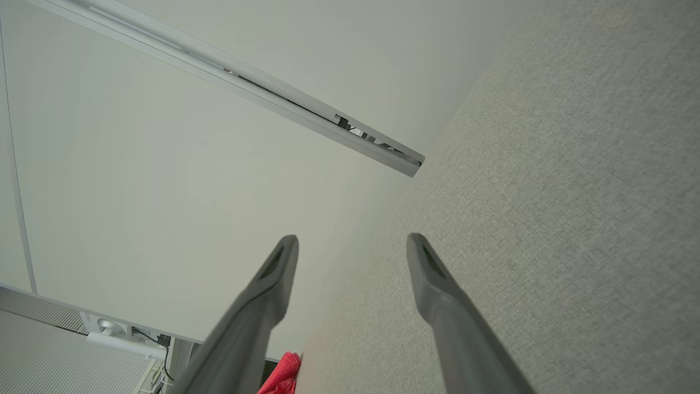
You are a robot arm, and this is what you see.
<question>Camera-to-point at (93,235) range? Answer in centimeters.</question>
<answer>81.4</answer>
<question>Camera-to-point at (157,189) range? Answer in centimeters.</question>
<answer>74.3</answer>
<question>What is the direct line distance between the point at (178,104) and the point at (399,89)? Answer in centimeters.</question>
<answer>52.4</answer>
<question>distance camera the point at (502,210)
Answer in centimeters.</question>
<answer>21.5</answer>
